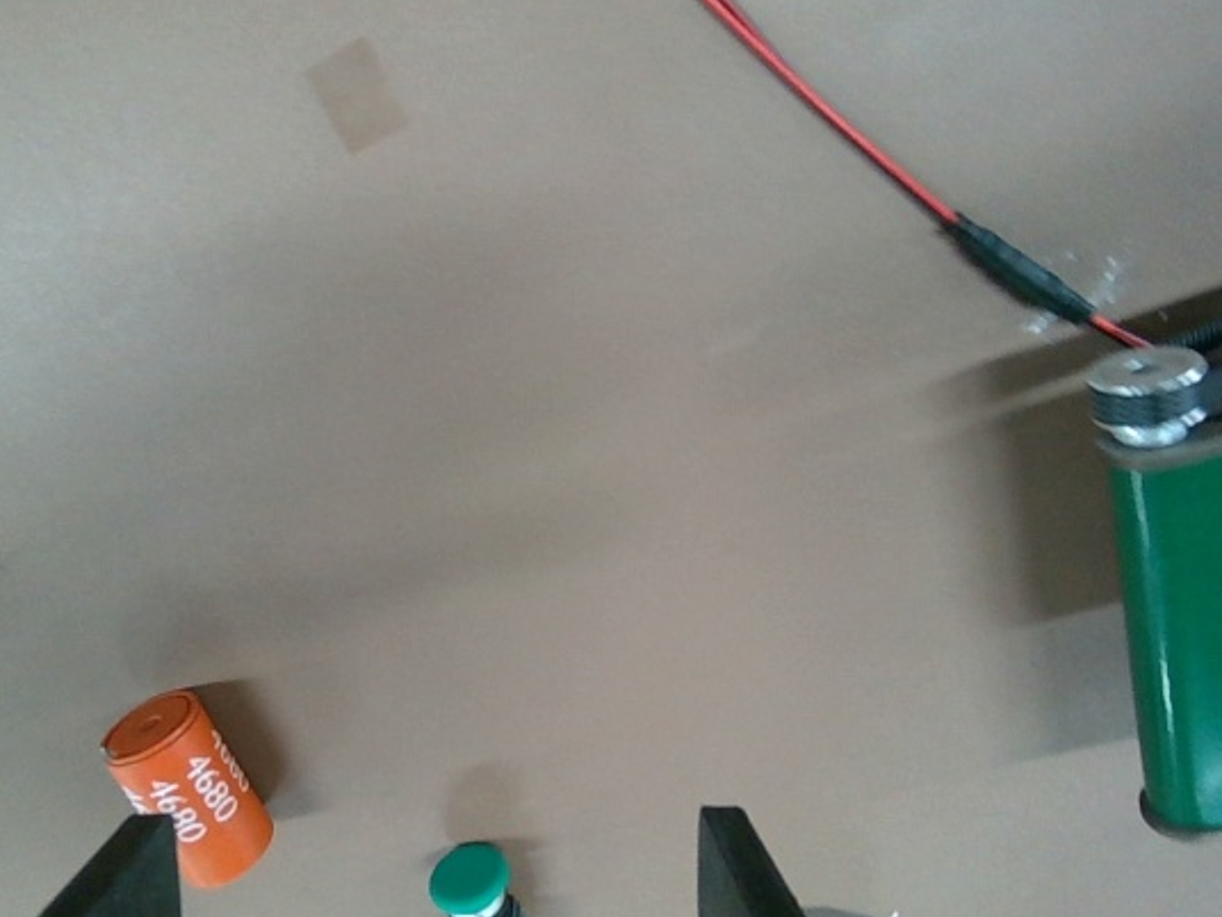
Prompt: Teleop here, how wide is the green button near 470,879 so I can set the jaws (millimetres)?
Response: 37 millimetres

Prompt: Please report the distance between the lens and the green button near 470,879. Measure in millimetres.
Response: 412 millimetres

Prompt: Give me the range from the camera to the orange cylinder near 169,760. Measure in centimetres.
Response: 37.3 centimetres

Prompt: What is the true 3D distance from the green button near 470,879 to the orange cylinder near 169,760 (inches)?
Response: 5.8 inches

